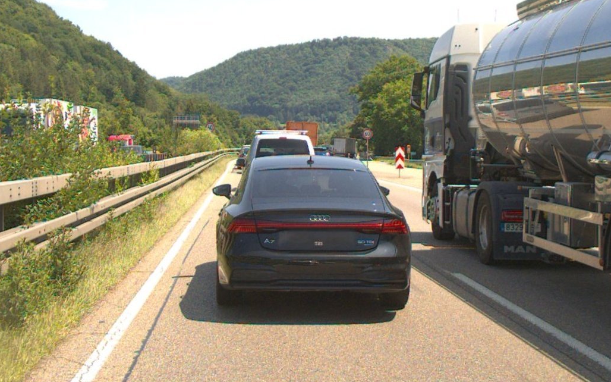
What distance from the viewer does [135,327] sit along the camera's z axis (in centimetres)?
793

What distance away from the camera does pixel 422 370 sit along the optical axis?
21.8 feet

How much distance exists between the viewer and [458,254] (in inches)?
551

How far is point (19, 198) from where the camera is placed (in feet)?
32.4

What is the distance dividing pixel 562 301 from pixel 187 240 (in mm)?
7300

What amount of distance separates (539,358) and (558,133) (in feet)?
15.4

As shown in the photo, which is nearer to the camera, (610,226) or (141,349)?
(141,349)

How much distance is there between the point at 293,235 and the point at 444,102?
27.7ft

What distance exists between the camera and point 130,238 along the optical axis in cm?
1325

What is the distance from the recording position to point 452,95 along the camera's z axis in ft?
51.6

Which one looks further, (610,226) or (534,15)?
(534,15)

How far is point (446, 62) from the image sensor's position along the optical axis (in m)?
16.3

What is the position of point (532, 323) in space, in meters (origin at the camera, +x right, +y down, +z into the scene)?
(1.97, 1.10, 8.47)

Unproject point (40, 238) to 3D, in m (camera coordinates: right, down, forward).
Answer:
(-2.60, 0.44, 9.35)

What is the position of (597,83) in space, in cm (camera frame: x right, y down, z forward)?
(290, -102, 965)

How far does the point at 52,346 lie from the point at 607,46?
5.85m

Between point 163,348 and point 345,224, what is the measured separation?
6.51ft

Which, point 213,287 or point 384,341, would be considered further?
point 213,287

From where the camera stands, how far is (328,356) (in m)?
7.28

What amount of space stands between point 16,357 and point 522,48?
26.9 feet

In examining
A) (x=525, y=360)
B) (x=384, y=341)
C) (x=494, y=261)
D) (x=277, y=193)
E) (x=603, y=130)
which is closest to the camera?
(x=525, y=360)

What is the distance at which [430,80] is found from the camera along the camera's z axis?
17.4 m

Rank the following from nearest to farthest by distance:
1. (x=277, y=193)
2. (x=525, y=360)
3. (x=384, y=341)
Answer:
(x=525, y=360) < (x=384, y=341) < (x=277, y=193)
